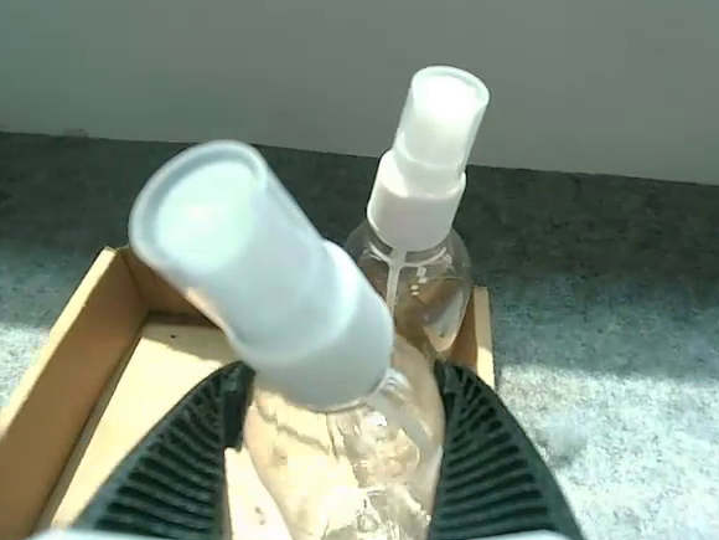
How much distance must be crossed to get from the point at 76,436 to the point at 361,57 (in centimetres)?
22.3

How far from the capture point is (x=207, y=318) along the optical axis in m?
0.25

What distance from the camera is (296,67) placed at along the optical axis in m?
0.30

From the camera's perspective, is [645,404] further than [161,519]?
Yes

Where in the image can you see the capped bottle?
[415, 255]

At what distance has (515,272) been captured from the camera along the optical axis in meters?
0.28

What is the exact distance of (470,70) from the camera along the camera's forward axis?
299 mm

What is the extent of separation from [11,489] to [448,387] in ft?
0.48

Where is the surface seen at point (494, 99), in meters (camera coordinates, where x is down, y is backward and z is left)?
(-0.094, -0.310, -0.075)

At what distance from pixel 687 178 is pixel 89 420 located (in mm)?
343

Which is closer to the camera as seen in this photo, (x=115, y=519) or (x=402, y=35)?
(x=115, y=519)

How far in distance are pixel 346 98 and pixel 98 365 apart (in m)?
0.19

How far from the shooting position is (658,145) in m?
0.32

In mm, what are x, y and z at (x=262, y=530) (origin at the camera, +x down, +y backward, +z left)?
(89, -193, 33)

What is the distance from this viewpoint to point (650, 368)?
245 millimetres

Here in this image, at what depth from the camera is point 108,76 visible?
0.32m

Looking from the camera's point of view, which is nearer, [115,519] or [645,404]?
[115,519]

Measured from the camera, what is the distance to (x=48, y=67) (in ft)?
1.04
